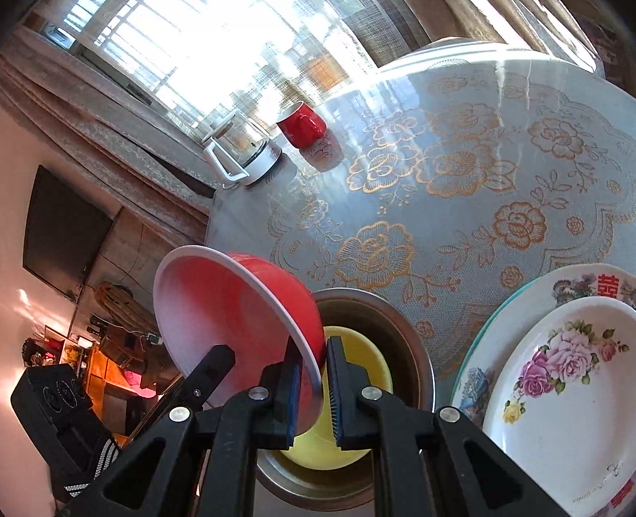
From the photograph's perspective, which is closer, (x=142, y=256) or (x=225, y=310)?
(x=225, y=310)

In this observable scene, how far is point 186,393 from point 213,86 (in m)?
1.073

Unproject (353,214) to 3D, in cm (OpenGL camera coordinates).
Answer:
(4.5, 5.7, -32.4)

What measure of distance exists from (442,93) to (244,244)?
0.468 metres

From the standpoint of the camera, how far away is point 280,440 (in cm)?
6.2

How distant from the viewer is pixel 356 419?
67mm

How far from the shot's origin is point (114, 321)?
1474 millimetres

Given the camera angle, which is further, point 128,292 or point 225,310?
point 128,292

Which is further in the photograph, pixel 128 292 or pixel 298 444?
pixel 128 292

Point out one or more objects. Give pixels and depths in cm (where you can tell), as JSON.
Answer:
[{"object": "red bowl", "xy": [235, 317], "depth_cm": 16.4}, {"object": "steel bowl", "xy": [402, 330], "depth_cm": 15.4}, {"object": "yellow bowl", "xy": [361, 358]}]

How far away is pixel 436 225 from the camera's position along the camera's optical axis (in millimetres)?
242

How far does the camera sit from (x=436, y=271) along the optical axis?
217 millimetres

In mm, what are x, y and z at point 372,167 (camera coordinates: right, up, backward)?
(80, 133, -354)

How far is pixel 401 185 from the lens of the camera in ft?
0.985

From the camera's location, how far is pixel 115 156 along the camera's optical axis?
26.78 inches

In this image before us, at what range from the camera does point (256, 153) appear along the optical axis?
53.9cm

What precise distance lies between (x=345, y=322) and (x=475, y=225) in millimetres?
156

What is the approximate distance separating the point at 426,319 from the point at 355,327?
0.066 metres
